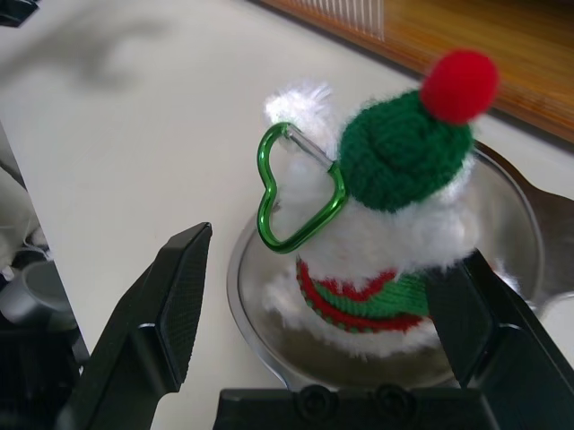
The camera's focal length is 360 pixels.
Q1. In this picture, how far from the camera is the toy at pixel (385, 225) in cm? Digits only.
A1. 8.7

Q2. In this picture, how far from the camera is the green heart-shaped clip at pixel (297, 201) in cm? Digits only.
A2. 10.6

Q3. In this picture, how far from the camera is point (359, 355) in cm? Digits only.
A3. 15.7

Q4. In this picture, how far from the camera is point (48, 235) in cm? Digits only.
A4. 29.4

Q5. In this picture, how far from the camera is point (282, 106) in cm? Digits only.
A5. 11.5

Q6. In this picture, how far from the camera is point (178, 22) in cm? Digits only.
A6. 40.6

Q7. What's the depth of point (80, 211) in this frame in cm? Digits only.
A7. 30.0

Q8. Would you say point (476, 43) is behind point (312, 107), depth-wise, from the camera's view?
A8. yes

